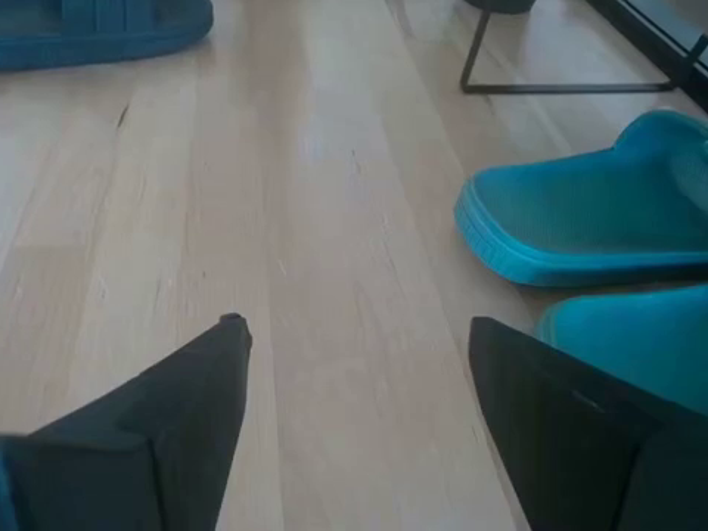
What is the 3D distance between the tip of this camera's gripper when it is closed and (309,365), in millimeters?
127

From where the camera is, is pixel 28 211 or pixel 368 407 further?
pixel 28 211

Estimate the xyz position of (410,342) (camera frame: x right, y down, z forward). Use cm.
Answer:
(2.8, 3.9, 24.6)

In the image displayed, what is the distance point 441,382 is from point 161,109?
274 mm

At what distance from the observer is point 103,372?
0.214 meters

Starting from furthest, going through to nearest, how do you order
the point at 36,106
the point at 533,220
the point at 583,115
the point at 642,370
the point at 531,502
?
the point at 583,115 → the point at 36,106 → the point at 533,220 → the point at 642,370 → the point at 531,502

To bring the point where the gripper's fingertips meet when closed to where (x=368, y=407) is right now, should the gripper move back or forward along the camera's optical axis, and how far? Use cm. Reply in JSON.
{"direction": "forward", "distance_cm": 11.1}

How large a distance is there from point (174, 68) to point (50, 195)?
0.161 m

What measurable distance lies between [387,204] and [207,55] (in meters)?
0.221

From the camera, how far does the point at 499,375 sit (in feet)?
0.305

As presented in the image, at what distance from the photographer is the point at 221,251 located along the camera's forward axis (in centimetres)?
26.7

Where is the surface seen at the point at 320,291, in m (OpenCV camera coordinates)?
(-0.018, 0.014, 0.259)

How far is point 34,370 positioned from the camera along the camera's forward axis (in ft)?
0.691

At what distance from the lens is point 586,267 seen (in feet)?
0.841

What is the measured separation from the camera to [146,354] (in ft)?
0.730

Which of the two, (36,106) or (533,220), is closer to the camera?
(533,220)

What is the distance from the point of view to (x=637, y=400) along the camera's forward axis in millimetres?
70

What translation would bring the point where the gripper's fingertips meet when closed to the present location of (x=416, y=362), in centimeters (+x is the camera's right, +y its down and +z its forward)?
(2.7, 2.9, 12.9)

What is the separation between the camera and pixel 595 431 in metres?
0.067

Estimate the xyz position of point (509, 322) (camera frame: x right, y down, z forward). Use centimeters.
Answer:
(8.2, 3.0, 26.1)

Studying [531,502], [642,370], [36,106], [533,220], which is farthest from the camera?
[36,106]

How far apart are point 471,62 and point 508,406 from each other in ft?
1.103

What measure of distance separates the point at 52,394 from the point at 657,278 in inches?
12.25

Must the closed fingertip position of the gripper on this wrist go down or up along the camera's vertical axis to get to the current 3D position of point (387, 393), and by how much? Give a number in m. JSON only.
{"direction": "down", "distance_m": 0.041}

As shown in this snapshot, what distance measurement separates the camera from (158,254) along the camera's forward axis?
26.0cm

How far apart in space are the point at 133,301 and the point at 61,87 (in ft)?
0.712
